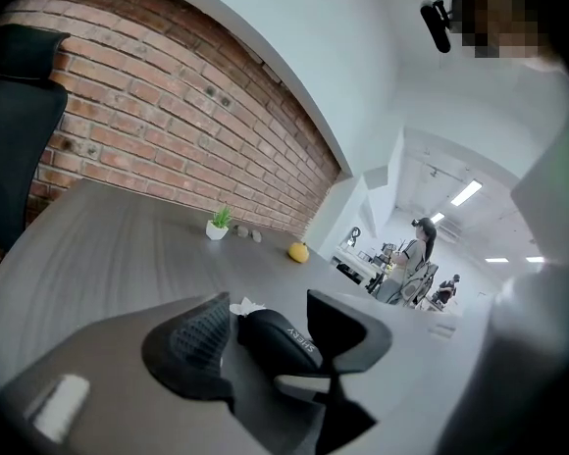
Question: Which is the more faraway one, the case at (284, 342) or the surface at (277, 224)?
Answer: surface at (277, 224)

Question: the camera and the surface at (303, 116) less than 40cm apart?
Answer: No

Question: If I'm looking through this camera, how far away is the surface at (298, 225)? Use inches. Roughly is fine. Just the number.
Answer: 47

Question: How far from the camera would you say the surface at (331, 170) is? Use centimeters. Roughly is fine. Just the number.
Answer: 112

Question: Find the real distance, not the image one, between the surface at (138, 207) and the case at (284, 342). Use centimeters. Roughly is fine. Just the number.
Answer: 49

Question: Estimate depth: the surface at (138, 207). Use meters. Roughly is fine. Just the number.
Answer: 0.31

